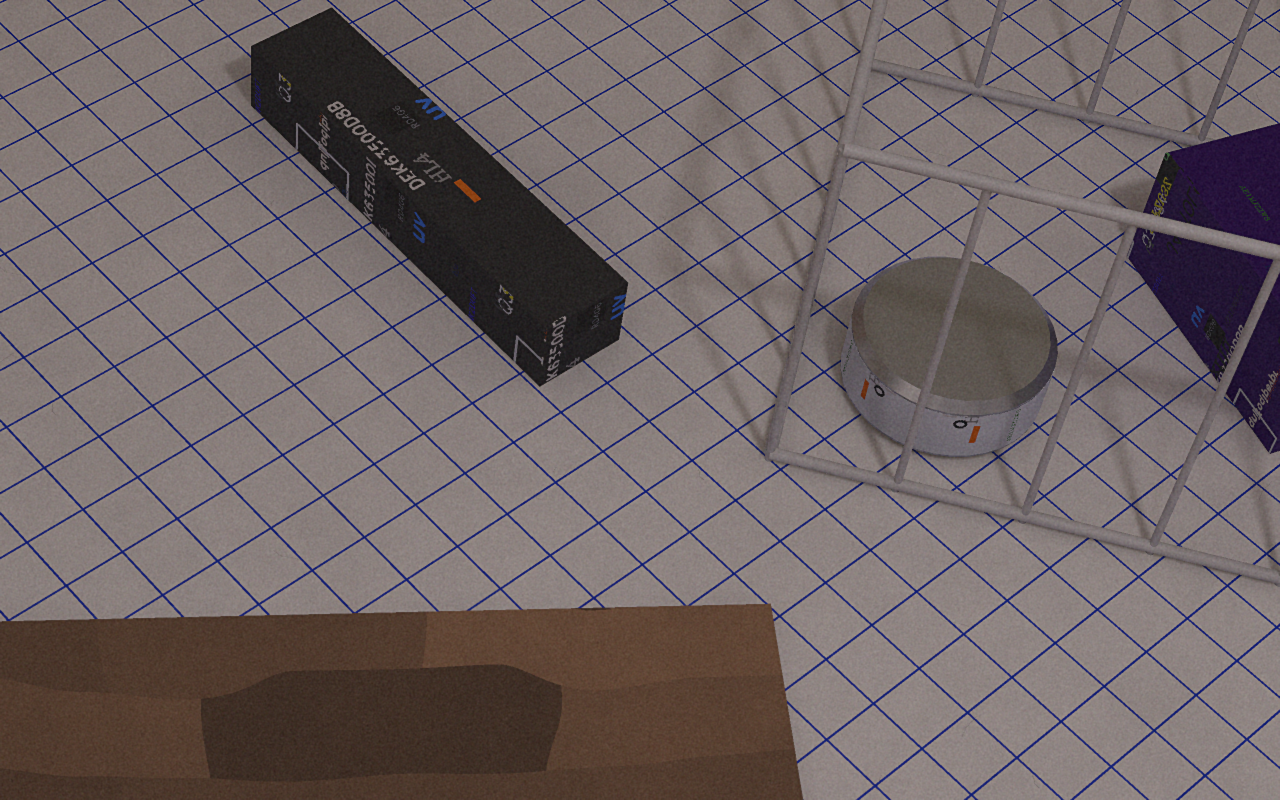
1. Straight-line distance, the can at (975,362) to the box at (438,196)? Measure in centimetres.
About 23 centimeters.
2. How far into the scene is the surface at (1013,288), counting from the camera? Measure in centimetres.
About 108 centimeters.
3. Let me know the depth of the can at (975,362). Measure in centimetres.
About 106 centimeters.
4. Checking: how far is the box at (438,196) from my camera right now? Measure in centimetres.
About 108 centimeters.
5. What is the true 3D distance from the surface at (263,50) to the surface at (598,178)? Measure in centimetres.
About 15 centimeters.
